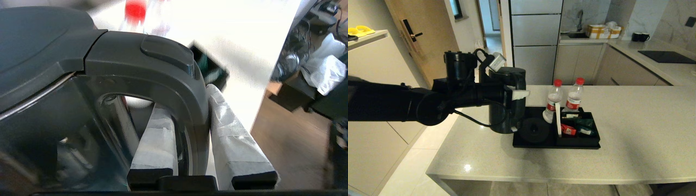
From where the picture was taken, the surface at <136, 106> is about 39.2 cm away.
The camera is separated from the surface at <134, 25> by 28.7 cm.
The 3D distance between the surface at <136, 106> and the surface at <134, 25> comes to 17.3 cm.
